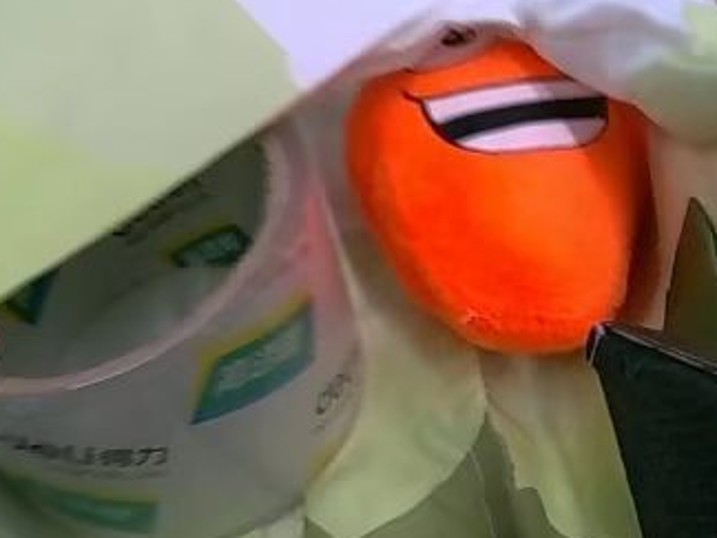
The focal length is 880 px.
Width-wise, the orange plush toy comes in at 0.048 m.
